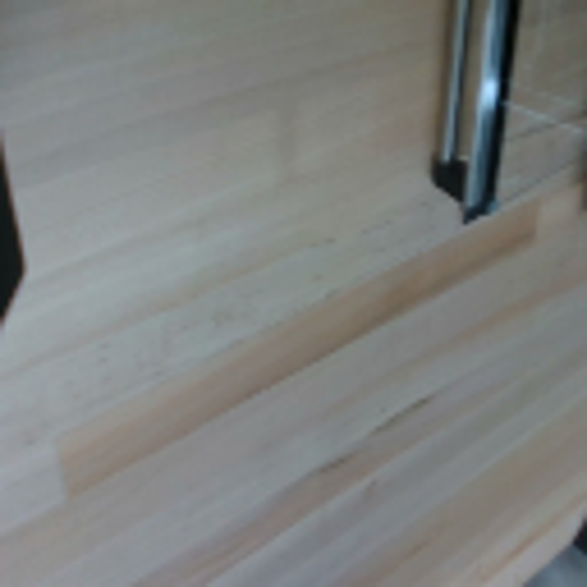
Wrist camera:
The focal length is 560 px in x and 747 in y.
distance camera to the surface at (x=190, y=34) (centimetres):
29.1
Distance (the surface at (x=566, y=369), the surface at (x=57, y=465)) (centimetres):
49.4
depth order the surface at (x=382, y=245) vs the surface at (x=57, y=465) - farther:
surface at (x=382, y=245)
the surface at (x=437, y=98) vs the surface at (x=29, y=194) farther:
surface at (x=437, y=98)
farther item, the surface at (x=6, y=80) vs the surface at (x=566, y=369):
surface at (x=566, y=369)
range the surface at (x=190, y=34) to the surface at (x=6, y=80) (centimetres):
8.8
